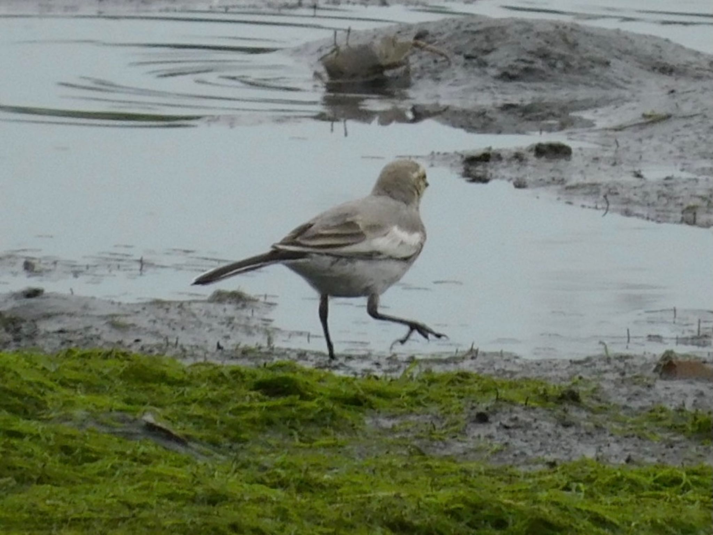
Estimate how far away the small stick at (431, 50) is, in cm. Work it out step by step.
Opposite edges: (412, 41), (451, 58)
True size ≈ 40.7 cm
Size in pixels = √((451 - 412)² + (58 - 41)²) = 43 px
Focal length ≈ 1720 px
Distance = focal length × true size / size in pixels = 1720 × 40.7 / 43 = 1628.0 cm
